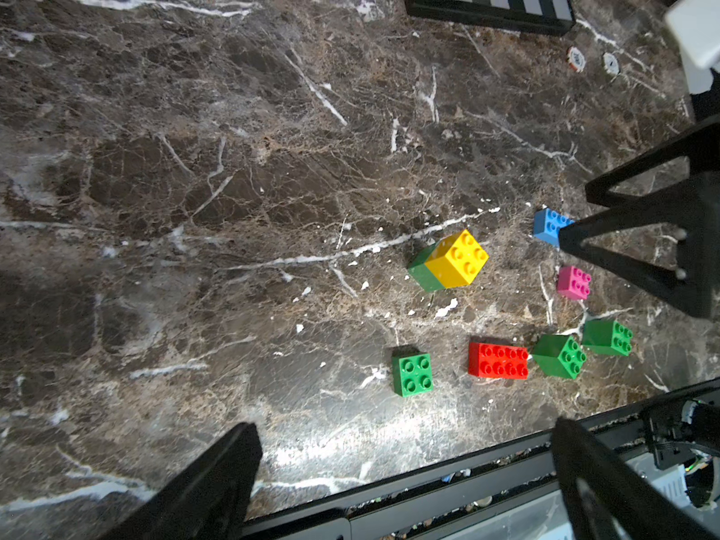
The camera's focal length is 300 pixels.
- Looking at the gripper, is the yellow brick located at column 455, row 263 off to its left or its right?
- right
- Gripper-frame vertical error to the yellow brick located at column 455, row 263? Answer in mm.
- down by 23 mm
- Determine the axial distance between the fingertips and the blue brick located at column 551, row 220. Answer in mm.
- 306 mm
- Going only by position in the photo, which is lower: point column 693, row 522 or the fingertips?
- point column 693, row 522
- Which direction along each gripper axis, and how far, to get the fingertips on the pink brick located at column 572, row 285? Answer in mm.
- right by 215 mm, down by 107 mm, forward by 262 mm
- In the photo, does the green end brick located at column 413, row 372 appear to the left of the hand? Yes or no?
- no
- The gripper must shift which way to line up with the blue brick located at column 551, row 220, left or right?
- right
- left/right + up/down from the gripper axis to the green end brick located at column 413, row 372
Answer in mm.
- right by 12 mm, down by 120 mm
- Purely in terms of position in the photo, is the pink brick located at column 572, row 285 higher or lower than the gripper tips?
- higher
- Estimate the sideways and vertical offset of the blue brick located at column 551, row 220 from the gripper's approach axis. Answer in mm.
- right by 193 mm, down by 42 mm
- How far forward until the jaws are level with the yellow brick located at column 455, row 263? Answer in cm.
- 15.5 cm
